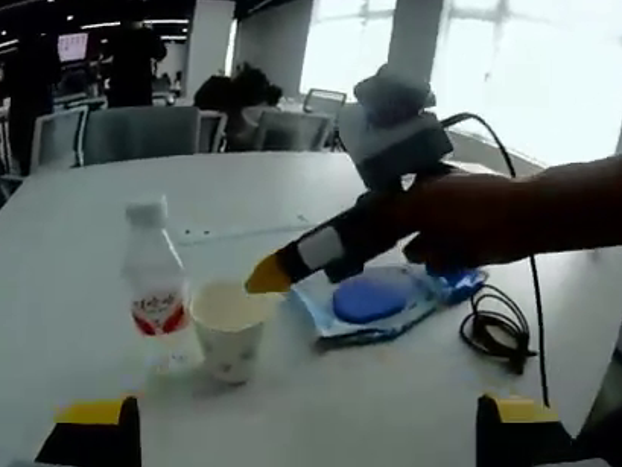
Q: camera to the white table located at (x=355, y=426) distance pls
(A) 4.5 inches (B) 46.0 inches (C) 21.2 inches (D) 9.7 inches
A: (D) 9.7 inches
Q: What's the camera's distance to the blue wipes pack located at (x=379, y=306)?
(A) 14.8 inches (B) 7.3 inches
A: (A) 14.8 inches
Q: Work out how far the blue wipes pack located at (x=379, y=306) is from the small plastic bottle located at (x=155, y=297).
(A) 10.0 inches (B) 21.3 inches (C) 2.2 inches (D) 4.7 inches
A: (A) 10.0 inches
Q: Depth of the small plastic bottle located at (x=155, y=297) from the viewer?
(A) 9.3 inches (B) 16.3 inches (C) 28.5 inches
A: (A) 9.3 inches
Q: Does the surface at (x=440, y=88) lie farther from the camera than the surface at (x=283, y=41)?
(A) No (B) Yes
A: (A) No
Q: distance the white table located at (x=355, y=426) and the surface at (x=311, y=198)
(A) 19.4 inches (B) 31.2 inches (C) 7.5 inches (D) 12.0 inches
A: (A) 19.4 inches
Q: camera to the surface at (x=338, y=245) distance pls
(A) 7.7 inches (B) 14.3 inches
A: (A) 7.7 inches
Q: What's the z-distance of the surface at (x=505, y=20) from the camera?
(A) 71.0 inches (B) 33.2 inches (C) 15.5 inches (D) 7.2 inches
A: (A) 71.0 inches
